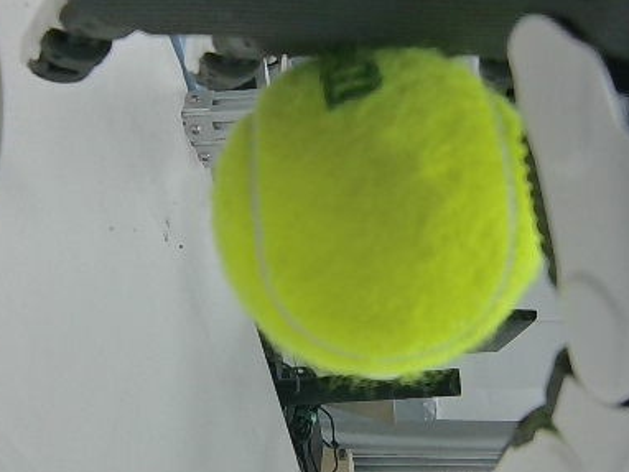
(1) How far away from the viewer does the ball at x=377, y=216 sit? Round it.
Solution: 4 inches
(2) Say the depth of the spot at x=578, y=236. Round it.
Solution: 3 inches
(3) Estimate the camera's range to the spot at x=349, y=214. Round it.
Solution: 4 inches
